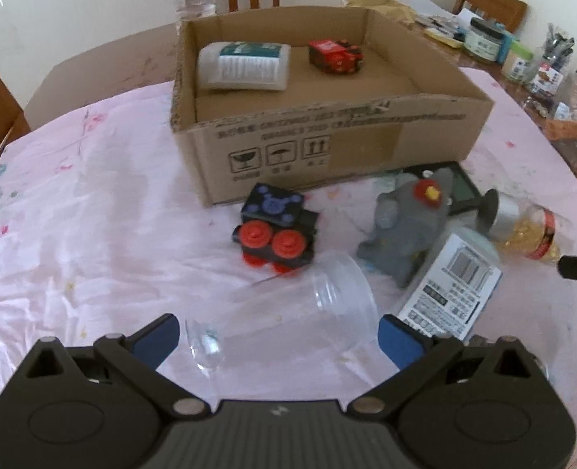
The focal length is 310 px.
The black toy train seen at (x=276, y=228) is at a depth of 188 mm.
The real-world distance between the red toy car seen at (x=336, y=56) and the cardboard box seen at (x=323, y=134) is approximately 169 mm.
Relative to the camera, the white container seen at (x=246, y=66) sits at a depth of 245 mm.
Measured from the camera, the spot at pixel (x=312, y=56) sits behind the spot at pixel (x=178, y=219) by 92 mm.
